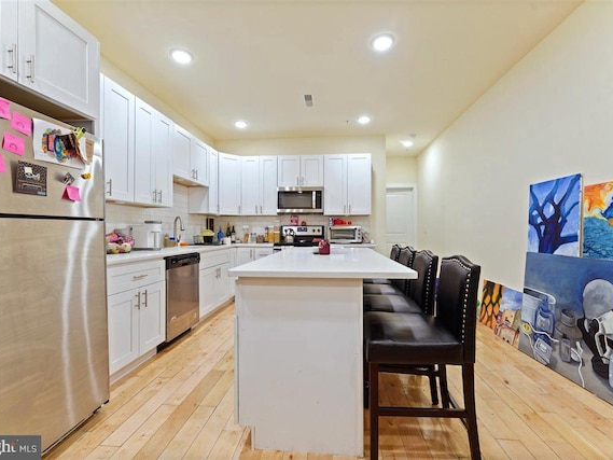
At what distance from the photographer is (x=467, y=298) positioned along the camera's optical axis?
4.11 feet

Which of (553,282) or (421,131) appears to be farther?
(421,131)

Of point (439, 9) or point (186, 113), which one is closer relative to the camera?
point (439, 9)

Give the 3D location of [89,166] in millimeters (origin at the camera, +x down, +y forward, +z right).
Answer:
(-357, 1598, -1213)

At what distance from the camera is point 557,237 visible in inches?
87.3

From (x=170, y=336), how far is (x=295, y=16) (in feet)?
9.58

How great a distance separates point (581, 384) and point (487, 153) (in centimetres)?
243

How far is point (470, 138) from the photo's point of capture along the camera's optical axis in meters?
3.74

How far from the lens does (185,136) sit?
3.59m

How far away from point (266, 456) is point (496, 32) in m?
3.39

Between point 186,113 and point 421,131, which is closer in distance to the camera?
point 186,113

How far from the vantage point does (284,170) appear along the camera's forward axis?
464 centimetres

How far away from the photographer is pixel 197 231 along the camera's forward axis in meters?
4.49

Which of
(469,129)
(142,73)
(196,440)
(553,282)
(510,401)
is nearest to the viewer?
(196,440)

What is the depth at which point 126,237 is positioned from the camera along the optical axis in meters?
2.79

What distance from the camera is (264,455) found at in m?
1.39

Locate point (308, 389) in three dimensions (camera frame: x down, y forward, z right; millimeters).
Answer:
(783, 1381, 11)

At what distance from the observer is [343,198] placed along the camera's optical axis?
15.0ft

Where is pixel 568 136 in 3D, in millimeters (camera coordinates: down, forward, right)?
(-742, 2186, 2070)

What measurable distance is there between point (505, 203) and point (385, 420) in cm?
252

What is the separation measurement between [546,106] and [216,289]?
391 cm

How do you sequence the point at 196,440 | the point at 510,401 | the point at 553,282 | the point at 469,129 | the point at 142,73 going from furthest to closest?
1. the point at 469,129
2. the point at 142,73
3. the point at 553,282
4. the point at 510,401
5. the point at 196,440

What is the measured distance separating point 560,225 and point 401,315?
5.47 feet
